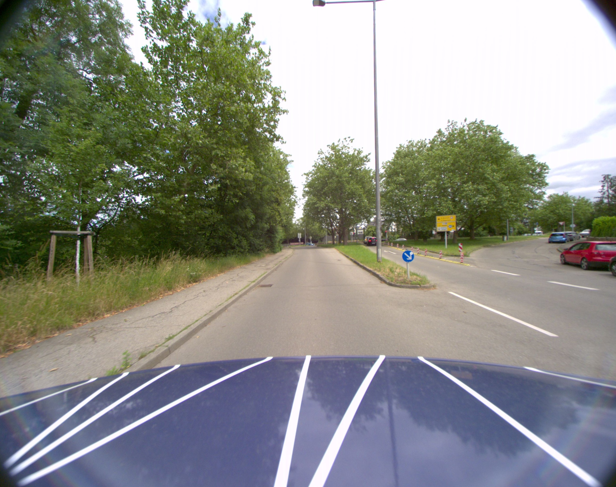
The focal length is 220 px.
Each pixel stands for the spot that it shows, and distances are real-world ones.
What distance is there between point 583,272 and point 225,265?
17.9 metres

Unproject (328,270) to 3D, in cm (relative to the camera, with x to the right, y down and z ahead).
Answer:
(108, 147, 1186)

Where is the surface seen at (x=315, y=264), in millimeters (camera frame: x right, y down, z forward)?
(466, 1411, 14797)

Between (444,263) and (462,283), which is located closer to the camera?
(462,283)

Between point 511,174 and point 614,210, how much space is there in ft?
38.3

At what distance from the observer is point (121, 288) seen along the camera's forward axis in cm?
495

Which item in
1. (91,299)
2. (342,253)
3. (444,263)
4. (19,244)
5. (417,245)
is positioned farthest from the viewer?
(417,245)

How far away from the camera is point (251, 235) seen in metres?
14.7

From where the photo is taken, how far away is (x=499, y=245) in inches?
1262

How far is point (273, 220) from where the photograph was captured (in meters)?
19.4

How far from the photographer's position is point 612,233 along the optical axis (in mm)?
14993

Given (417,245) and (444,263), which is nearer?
(444,263)

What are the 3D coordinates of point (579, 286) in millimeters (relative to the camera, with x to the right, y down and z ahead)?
(9740, 1536, 7770)

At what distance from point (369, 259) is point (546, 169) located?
1878 inches

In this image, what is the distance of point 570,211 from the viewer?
61246 mm

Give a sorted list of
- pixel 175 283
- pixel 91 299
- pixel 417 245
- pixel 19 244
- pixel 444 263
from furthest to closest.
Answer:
1. pixel 417 245
2. pixel 444 263
3. pixel 19 244
4. pixel 175 283
5. pixel 91 299

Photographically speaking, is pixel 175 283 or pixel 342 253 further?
pixel 342 253

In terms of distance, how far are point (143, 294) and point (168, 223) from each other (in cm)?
559

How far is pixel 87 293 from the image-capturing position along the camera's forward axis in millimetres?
4175

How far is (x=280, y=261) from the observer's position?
15.7 m

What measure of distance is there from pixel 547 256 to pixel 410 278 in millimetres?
19859

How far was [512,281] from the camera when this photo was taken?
8784 millimetres

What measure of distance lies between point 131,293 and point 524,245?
42.2 metres
